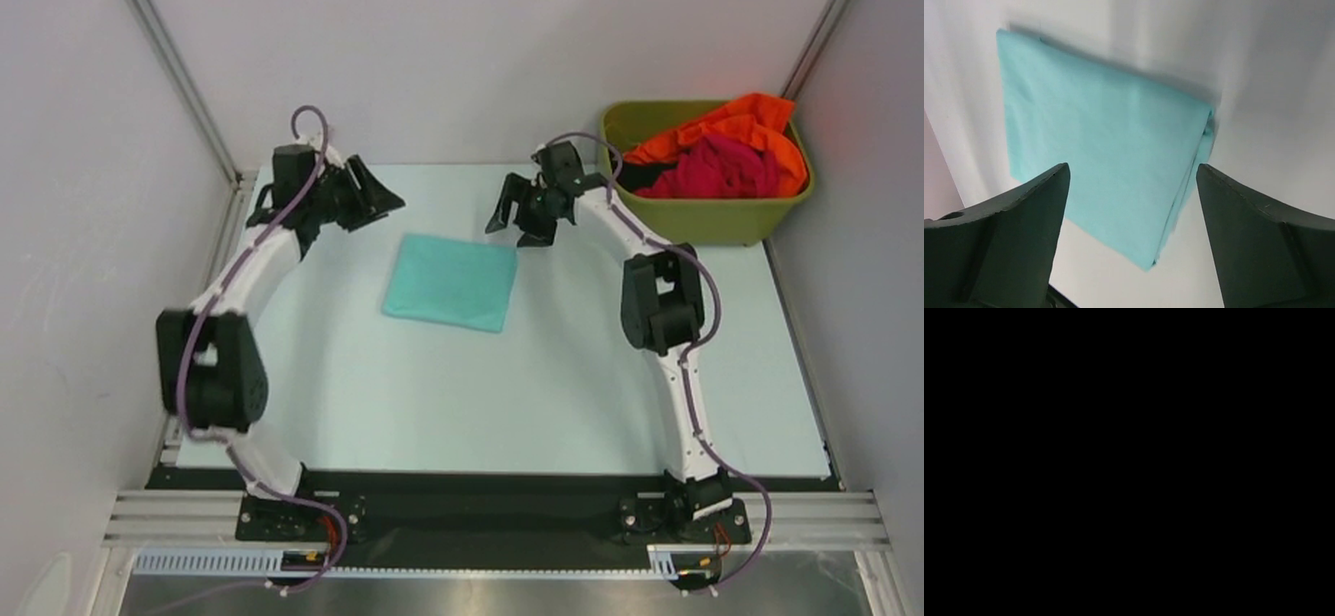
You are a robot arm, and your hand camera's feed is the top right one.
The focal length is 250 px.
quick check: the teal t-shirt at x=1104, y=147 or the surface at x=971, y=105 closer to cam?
teal t-shirt at x=1104, y=147
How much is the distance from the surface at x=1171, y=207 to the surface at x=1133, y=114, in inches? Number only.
3.7
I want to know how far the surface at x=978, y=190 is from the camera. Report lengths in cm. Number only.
48.9
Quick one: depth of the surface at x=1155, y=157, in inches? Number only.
9.1
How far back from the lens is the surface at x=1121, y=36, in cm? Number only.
22.1
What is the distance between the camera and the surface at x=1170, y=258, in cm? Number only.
27.5
